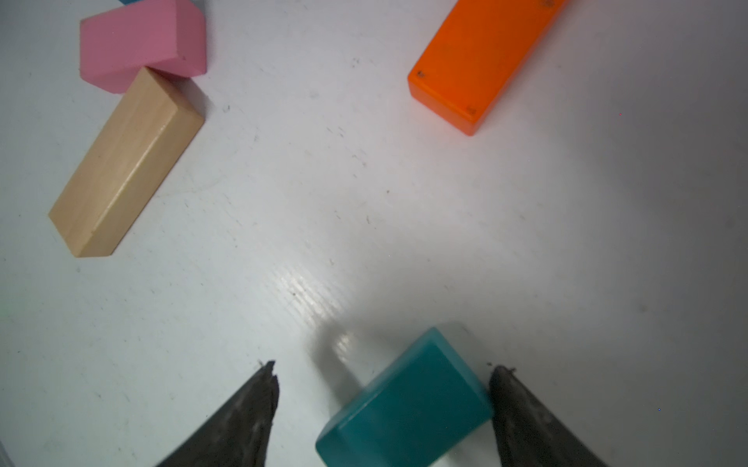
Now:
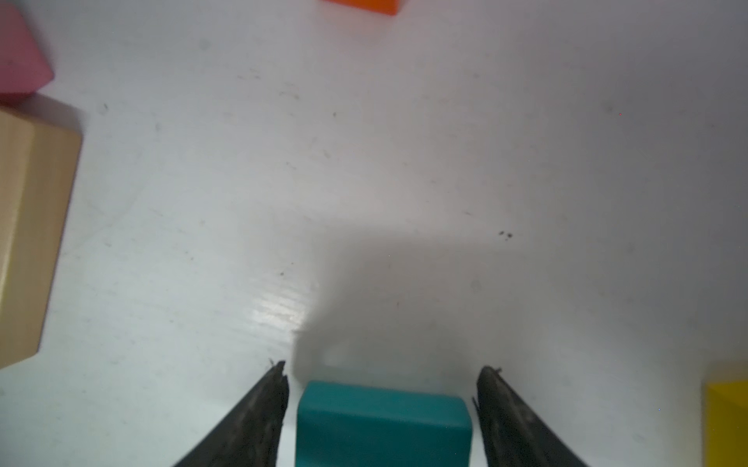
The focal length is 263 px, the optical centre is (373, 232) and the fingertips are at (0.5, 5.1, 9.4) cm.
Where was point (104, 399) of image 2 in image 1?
[134, 313]
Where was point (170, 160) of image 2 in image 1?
[254, 166]
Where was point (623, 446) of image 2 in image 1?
out of view
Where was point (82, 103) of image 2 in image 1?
[215, 98]
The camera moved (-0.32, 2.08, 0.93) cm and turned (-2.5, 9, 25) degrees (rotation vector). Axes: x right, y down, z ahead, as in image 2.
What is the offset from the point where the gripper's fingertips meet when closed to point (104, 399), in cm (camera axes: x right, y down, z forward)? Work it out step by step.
Same point in image 1: (134, 313)
Lens distortion: small, but non-square pixels can throw off triangulation
Estimated depth: about 10.4 cm
Right of the camera: about -10.7 cm
Down from the camera: about 6.2 cm
From the fingertips = (right, down, depth) - fingertips = (-10.7, 6.2, 10.4) - (0.5, 5.1, 9.4) = (-11.2, 1.1, 1.0) cm
Between the fingers? no
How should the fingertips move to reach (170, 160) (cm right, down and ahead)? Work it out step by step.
Same point in image 1: (254, 166)
Lens distortion: small
With the camera's turn undone = (254, 166) rotated by (2.5, -9, -25) degrees = (178, 219)
Shift in y = 219 - 160 = 59 px
Pixels from centre = 219 - 232 = -13 px
Depth = (focal length * move down - pixels from centre * move ahead) / shift = (263 * 2.08 - (-13) * 0.93) / 59 = (547.04 - (-12.09)) / 59 = 559.13 / 59 = 9.5 cm
Right of the camera: about -7.4 cm
Down from the camera: about -2.4 cm
From the fingertips = (right, down, depth) - fingertips = (-7.4, -2.4, 9.5) - (0.5, 5.1, 9.4) = (-7.9, -7.5, 0.1) cm
Between the fingers? no
